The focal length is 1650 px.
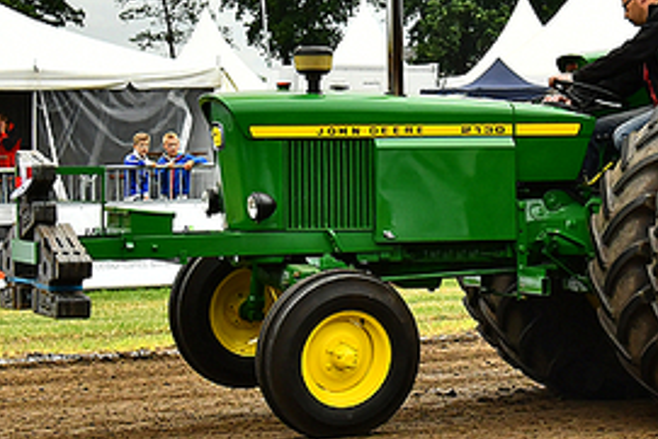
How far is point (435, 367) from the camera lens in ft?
32.4

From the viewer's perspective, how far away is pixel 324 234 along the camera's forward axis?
282 inches

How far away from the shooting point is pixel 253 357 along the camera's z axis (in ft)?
25.7

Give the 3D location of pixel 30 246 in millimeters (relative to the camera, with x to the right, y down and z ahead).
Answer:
(-1258, 112, 7147)

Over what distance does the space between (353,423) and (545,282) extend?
1109 mm

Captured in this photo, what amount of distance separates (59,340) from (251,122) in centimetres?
573

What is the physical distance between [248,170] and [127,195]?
9.86 metres

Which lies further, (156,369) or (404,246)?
(156,369)

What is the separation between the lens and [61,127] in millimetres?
24706

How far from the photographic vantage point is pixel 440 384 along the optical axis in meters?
9.03

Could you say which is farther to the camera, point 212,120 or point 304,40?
point 304,40

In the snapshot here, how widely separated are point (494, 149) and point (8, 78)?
15411 mm

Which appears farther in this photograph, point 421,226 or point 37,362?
point 37,362

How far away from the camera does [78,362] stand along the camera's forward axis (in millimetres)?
11026

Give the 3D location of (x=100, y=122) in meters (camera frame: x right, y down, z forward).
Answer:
(-3.34, -1.43, 24.70)

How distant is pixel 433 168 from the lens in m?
7.19

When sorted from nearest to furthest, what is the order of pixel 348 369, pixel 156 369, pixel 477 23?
pixel 348 369 < pixel 156 369 < pixel 477 23

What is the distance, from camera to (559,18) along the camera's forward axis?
3474cm

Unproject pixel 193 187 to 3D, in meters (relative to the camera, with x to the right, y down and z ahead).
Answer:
(-1.43, -0.34, 17.69)

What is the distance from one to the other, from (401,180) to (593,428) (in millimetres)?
1366

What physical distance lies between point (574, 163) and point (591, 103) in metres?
0.33

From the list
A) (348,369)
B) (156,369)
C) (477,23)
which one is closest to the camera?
(348,369)

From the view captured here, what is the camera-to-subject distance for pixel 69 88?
2200cm
